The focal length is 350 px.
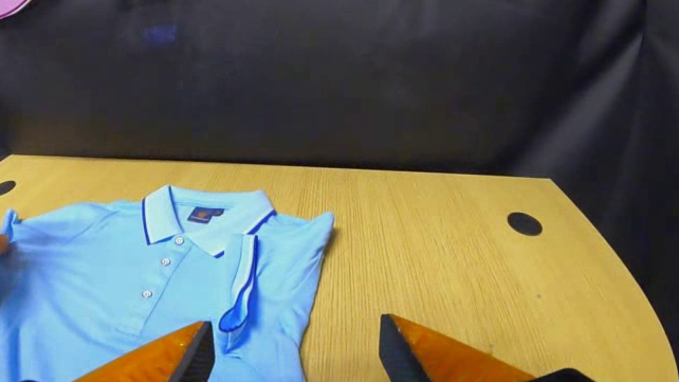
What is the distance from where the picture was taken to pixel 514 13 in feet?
1.314

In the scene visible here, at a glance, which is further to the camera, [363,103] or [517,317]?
[363,103]

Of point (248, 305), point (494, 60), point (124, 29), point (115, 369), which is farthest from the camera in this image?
point (494, 60)

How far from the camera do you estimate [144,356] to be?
95 millimetres

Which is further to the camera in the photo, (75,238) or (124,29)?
(124,29)

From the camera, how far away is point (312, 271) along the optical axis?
31.4 centimetres

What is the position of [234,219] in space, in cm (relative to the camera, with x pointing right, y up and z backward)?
(-12.5, -4.0, -39.0)

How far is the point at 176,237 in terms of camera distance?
13.48 inches

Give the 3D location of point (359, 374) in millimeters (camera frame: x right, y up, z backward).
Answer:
(21, -163, -231)

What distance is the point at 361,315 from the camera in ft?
0.928

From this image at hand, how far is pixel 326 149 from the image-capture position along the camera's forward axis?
1.691ft

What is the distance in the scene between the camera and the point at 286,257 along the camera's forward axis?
0.328m

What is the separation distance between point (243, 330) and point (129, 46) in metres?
0.440

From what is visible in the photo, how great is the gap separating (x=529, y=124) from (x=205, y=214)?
1.825 feet

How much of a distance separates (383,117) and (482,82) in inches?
6.92

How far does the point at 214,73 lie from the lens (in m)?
0.417

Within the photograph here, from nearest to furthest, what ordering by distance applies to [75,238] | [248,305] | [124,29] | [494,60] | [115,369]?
1. [115,369]
2. [248,305]
3. [75,238]
4. [124,29]
5. [494,60]

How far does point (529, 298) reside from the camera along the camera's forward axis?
0.302 meters

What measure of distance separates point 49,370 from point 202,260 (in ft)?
0.684

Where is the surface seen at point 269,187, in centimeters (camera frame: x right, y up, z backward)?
(-9.8, 0.5, -46.4)

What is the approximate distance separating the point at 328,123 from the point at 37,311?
46.3 centimetres

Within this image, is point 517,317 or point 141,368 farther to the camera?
point 517,317

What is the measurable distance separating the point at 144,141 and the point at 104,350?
383mm
